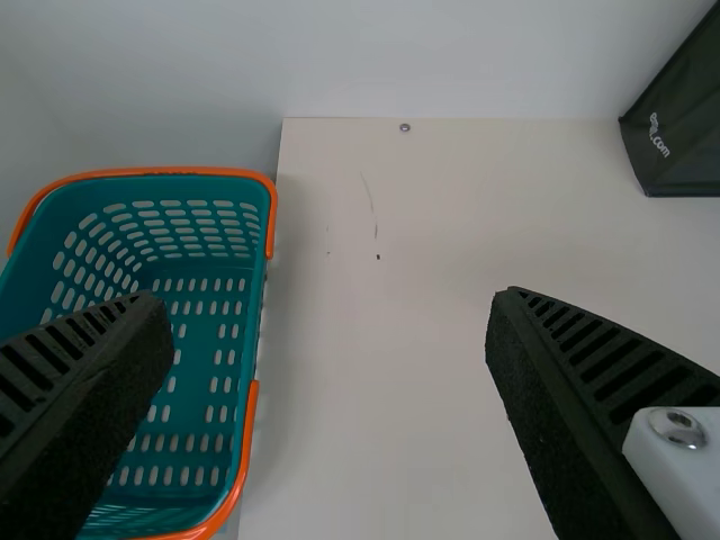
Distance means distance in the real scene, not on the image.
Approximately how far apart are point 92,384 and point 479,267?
1.516 feet

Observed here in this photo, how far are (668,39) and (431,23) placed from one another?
28.6 centimetres

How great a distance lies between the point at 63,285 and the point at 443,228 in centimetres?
43.6

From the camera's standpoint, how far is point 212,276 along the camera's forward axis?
2.129 feet

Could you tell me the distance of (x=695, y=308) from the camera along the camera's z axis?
0.480 meters

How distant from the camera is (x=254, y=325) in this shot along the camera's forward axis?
16.17 inches

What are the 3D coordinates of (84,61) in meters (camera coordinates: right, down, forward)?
(-0.344, -0.252, 0.542)

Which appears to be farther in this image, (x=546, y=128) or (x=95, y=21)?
(x=546, y=128)

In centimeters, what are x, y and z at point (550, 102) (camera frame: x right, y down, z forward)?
(26.0, -21.9, 59.5)

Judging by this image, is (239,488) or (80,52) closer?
(239,488)

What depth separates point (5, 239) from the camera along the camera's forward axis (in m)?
0.556

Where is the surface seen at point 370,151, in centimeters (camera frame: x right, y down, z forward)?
(1.4, -14.9, 58.4)

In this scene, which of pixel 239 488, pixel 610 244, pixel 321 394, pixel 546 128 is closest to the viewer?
pixel 239 488

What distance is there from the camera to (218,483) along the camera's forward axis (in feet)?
1.625

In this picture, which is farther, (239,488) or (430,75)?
(430,75)

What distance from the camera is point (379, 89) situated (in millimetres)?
576

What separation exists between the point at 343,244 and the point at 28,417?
0.448 metres

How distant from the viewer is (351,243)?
51.6 cm

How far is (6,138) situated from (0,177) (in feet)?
0.161

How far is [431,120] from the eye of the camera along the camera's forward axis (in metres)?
0.611

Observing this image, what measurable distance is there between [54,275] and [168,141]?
0.277 meters

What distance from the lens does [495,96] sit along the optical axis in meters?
0.585

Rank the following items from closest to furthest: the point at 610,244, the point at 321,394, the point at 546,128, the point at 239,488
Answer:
the point at 239,488, the point at 321,394, the point at 610,244, the point at 546,128
